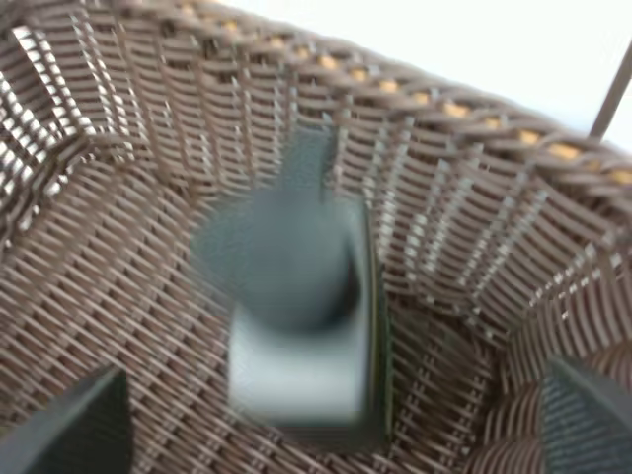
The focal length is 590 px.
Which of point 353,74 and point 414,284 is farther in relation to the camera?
point 414,284

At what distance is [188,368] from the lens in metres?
0.26

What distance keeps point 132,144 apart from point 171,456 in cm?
14.2

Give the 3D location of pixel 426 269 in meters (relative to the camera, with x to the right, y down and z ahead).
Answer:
(0.046, 0.012, 0.247)

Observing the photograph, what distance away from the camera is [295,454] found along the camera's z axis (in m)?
0.24

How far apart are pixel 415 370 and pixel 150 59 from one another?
0.546 ft

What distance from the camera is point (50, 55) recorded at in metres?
0.26

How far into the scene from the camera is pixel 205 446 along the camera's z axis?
0.803 ft

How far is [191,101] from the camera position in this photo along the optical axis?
241 millimetres

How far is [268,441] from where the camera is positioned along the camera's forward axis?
0.24 metres

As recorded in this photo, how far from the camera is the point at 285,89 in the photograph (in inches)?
8.28

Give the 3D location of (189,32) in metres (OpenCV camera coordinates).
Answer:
(-0.045, -0.075, 0.215)

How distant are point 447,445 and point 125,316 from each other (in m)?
0.15

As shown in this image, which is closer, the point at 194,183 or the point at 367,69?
the point at 367,69

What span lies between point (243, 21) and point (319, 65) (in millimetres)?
34

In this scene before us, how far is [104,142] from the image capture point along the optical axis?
0.29 metres

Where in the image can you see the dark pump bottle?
[296,316]

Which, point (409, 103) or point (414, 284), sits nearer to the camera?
point (409, 103)
